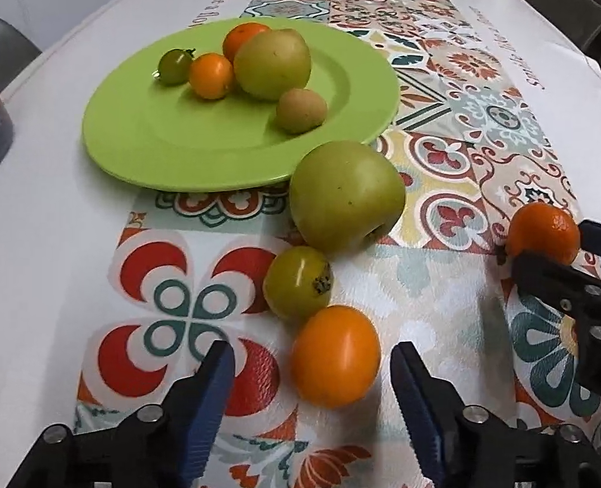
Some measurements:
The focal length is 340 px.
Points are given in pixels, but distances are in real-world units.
The distance separating the spot at [202, 391] and the spot at [69, 163] is roughly 20 centimetres.
The depth of the spot at [316, 239] is 13 centimetres.
The range from the camera to the spot at [488, 198] is 18 centimetres.
